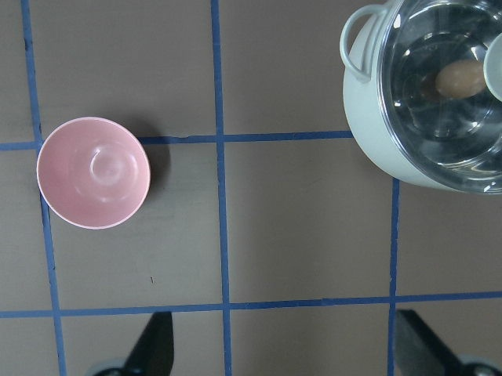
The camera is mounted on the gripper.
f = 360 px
The egg located at (460, 80): still ahead of the fingertips after they advance 0.6 metres in the direction they face? Reply YES or NO.
Answer:
NO
If I wanted my jaws lined up with the egg located at (460, 80), how far would I slide sideways in metres?
Answer:
0.222 metres to the right
How far should the hand move laterally to line up with the lid located at (441, 109) in metres?
Answer:
0.221 metres to the right
Which direction, up or down in its own view, must the hand go to point right at the lid located at (441, 109)?
Answer:
Up
Up or down, and how much, to bring the fingers in line with the egg located at (460, 80) in the wrist camera picture in metres?
Answer:
0.154 metres up
